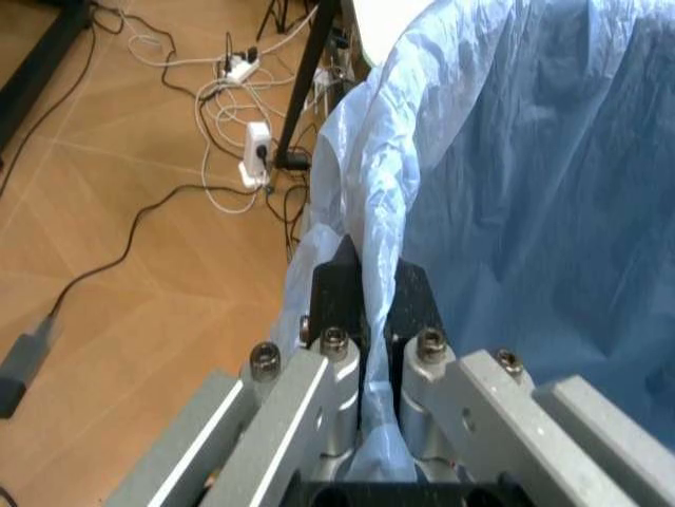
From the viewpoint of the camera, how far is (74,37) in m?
1.295

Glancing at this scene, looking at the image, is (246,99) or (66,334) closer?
(66,334)

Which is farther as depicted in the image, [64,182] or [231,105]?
[231,105]

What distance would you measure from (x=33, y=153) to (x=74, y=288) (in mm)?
411

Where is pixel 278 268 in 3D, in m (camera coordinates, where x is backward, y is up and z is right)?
(-1.082, -0.031, -0.181)

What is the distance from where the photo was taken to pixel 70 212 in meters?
0.951

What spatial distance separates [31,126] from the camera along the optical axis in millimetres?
1056

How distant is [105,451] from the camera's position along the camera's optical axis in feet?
2.327

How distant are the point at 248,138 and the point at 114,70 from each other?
61.5cm

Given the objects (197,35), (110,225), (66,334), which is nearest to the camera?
(66,334)

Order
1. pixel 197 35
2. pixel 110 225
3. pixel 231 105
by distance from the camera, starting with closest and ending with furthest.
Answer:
pixel 110 225 → pixel 231 105 → pixel 197 35

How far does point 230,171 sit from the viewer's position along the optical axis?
1.232m

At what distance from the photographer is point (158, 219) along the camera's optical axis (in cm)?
103.4

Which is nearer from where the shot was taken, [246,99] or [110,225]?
[110,225]

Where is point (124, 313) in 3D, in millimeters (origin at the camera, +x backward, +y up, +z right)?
(-863, -110, -538)

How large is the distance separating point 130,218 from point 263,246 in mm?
393

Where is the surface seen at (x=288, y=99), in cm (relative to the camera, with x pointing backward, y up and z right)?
(-157.9, 54.0, -22.1)

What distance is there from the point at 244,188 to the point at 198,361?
1.696 feet

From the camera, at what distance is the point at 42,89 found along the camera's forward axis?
3.727 feet

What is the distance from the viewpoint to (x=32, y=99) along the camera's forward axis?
3.492ft

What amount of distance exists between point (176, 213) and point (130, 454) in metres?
0.544

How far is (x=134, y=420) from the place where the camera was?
753 mm

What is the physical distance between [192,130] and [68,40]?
1.673 feet
